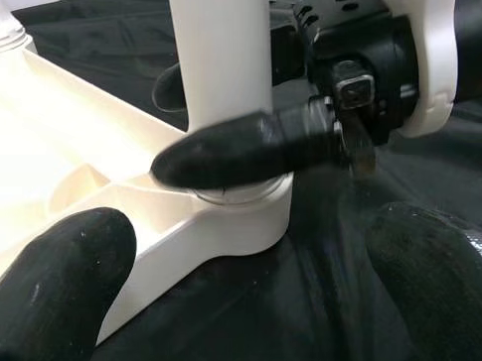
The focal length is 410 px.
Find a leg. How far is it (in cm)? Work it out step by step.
Pixel: (218, 62)
Opposite edges: (177, 48), (270, 44)
Apparent span = √((270 - 177)² + (48 - 44)²) = 93 px
Physical span ≈ 3.5 cm
Depth = focal length · physical span / apparent span = 410 · 3.5 / 93 = 15.4 cm
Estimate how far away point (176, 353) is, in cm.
17.4
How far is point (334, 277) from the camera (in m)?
0.191
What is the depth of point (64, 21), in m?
0.475
